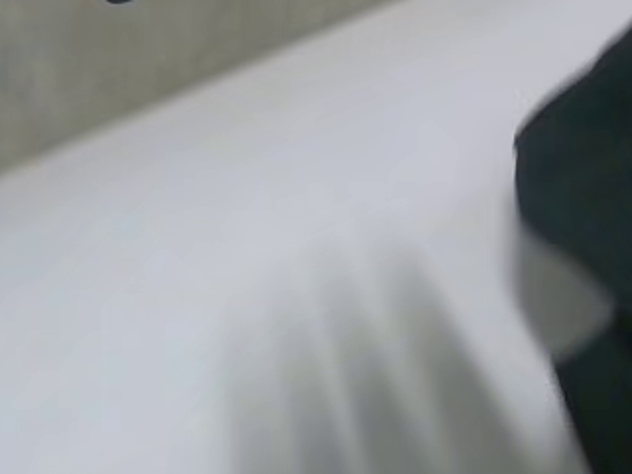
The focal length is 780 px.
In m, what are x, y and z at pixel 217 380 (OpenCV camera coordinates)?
(-0.039, 0.058, 0.331)

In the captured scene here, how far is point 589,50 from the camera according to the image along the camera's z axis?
17.60 inches

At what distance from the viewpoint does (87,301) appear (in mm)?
444

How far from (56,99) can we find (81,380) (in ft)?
1.357

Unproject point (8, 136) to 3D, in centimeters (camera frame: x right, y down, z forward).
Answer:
(-27.6, -9.3, 73.3)

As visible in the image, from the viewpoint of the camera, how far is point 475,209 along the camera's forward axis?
1.176ft

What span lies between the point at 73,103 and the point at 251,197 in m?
0.331

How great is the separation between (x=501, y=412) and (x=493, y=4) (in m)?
0.420

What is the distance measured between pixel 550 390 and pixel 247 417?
0.379ft

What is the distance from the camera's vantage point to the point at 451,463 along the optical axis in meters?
0.249

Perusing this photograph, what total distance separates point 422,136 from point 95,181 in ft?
0.937

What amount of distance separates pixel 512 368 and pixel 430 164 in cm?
16.6

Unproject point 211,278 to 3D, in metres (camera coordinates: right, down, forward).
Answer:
(-0.052, 0.020, 0.408)

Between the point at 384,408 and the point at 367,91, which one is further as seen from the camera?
the point at 367,91

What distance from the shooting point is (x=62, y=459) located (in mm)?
335

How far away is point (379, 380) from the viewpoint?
293mm

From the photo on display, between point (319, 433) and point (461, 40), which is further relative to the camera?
point (461, 40)

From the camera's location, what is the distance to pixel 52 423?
0.360 m

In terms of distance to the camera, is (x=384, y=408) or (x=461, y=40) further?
(x=461, y=40)

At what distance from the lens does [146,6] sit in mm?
696

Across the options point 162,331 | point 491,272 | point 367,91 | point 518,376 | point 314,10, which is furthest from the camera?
point 314,10

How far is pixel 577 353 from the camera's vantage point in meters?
0.257

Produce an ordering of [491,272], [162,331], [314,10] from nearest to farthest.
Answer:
[491,272], [162,331], [314,10]
